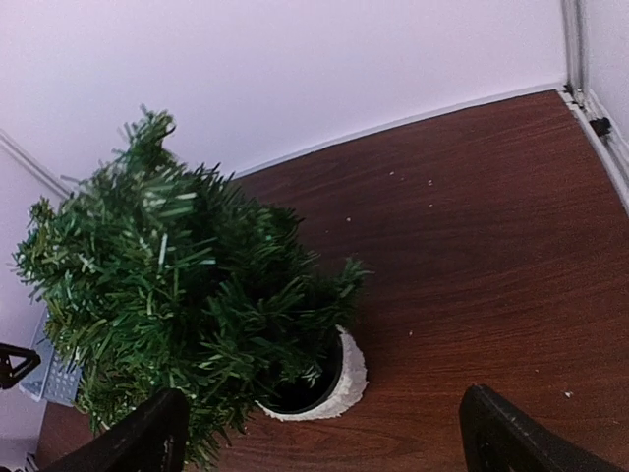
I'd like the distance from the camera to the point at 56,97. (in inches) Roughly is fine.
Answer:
About 20 inches.
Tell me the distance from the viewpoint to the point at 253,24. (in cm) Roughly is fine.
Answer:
About 40 centimeters.
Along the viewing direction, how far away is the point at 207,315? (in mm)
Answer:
About 150 millimeters.
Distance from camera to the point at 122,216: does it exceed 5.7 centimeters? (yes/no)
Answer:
Yes.
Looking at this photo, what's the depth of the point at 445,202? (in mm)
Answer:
About 366 millimeters.
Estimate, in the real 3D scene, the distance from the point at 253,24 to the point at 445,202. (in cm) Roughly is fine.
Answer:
About 36 centimeters.
